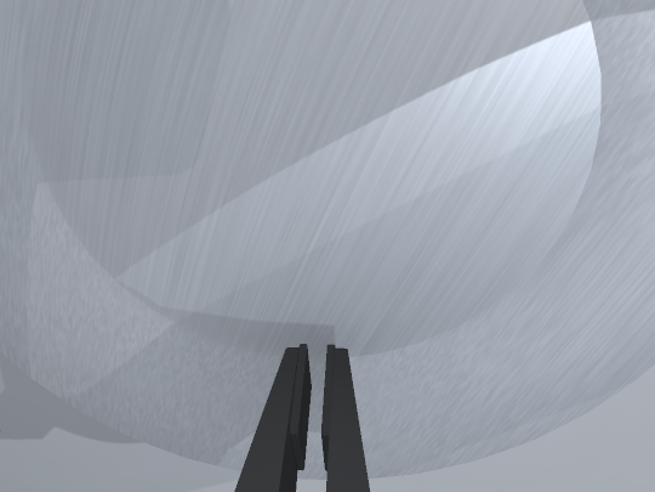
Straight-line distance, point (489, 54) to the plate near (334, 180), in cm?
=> Roughly 3.9 cm.
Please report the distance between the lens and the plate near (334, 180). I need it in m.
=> Its depth is about 0.099 m.
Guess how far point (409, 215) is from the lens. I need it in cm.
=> Around 10.3 cm.
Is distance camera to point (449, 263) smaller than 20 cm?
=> yes
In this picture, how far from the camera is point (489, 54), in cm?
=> Looks like 8.2 cm.
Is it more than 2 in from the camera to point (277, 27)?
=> yes
